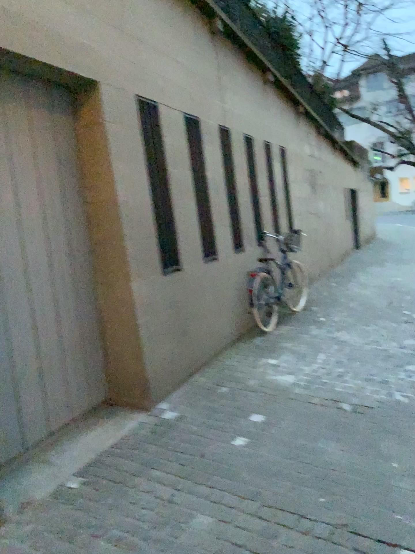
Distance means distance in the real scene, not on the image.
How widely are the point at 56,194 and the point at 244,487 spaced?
2.18 m

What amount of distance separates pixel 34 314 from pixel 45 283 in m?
0.22

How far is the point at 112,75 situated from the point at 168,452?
2.63m

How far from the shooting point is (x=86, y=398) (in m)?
3.38

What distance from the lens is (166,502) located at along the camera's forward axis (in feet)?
7.34

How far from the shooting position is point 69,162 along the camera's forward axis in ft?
10.8

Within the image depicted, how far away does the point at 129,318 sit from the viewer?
336 centimetres

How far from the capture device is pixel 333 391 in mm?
3385

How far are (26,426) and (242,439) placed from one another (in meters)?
1.34

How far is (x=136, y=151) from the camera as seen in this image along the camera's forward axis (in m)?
3.59

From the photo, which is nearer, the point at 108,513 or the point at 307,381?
the point at 108,513

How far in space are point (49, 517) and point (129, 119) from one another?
2.73 meters

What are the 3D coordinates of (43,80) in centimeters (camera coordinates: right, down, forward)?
(-108, -126, 304)

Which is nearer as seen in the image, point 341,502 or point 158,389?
point 341,502

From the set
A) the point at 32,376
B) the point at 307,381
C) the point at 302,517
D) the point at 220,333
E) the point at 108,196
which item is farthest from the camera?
the point at 220,333

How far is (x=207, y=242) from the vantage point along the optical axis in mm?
4844

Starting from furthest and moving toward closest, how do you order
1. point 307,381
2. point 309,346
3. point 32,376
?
point 309,346 → point 307,381 → point 32,376

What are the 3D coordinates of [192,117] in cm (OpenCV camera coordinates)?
(-14, -156, 466)

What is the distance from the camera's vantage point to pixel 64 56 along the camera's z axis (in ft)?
9.61

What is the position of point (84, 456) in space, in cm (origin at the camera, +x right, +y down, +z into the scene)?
(-72, 110, 272)

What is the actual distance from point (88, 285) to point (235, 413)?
141 centimetres

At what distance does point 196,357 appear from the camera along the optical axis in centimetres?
434
